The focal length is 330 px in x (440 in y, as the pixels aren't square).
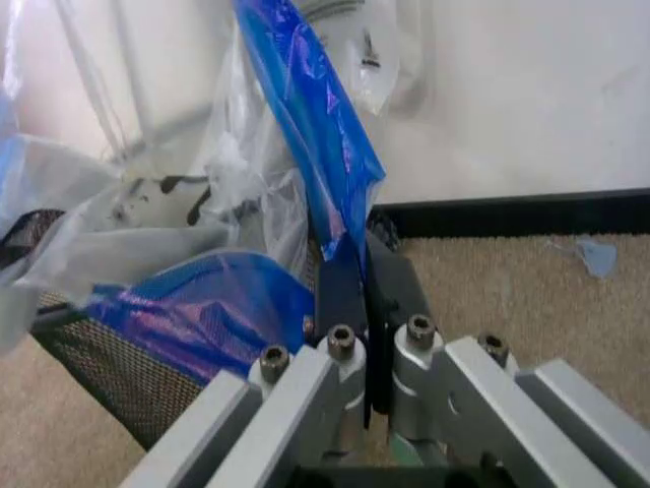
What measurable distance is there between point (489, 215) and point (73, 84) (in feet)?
2.799

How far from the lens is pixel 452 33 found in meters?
0.404

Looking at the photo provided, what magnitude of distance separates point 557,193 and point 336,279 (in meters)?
0.462

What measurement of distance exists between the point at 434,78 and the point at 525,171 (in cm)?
15.8

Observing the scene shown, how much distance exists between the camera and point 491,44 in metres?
0.397

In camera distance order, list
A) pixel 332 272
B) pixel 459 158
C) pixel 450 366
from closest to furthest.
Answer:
pixel 450 366, pixel 332 272, pixel 459 158

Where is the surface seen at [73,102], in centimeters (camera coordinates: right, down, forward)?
(-56.3, -24.8, 74.3)

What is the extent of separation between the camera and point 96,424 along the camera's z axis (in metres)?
0.506

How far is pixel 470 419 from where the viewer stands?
7.2 cm

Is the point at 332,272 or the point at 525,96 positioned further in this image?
the point at 525,96

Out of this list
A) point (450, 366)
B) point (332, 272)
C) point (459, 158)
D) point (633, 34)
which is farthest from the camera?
point (459, 158)

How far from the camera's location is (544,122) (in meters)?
0.413

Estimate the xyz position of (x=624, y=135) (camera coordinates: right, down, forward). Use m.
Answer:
(0.363, -0.100, 0.391)

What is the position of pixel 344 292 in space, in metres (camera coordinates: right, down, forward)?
(0.008, 0.011, 0.107)

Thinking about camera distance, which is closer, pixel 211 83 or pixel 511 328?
pixel 511 328

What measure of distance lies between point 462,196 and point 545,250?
123mm

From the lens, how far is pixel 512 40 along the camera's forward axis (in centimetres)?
38.8

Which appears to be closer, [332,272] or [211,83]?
[332,272]

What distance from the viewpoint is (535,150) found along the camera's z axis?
432 mm

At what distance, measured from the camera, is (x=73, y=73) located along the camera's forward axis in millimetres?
698

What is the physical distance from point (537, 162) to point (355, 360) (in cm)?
46.1

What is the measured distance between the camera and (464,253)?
0.497m

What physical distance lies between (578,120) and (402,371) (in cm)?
45.0
